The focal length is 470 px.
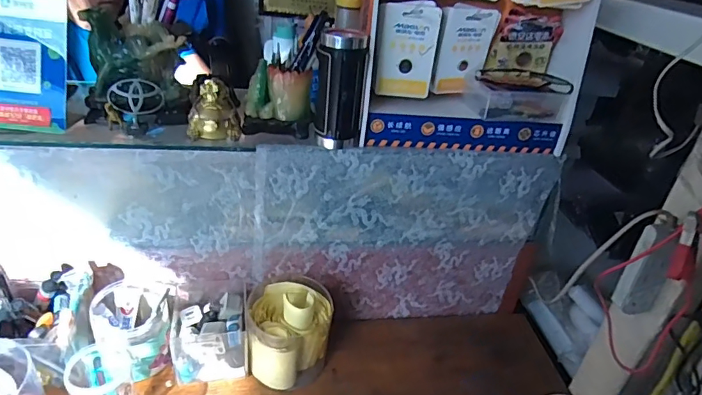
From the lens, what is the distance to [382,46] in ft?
2.18

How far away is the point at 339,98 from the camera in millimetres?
633

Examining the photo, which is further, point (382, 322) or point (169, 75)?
point (382, 322)

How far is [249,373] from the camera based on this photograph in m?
0.72

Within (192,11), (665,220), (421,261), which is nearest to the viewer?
(665,220)

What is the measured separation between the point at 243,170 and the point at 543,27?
1.597ft

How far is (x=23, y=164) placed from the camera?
0.60 m

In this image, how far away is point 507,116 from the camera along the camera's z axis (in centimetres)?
69.8

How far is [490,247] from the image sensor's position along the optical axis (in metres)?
0.81

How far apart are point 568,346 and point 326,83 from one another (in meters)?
0.62

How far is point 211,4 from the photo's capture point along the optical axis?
2016mm

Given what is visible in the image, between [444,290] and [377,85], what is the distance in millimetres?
381

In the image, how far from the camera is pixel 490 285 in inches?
33.31

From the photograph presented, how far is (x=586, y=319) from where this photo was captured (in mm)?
806

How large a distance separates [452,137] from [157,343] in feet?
1.71

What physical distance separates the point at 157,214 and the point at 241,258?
0.14 metres

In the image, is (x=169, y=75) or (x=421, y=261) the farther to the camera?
(x=421, y=261)

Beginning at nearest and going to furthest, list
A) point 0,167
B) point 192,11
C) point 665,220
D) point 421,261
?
1. point 665,220
2. point 0,167
3. point 421,261
4. point 192,11

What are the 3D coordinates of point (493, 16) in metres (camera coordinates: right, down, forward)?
(0.209, -0.265, 0.693)

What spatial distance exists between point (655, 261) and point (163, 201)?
634 mm

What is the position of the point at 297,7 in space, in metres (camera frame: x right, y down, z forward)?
(-0.250, -0.888, 2.220)

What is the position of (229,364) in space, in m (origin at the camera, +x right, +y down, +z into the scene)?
(-0.180, 0.248, 0.703)

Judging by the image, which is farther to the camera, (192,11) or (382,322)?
(192,11)
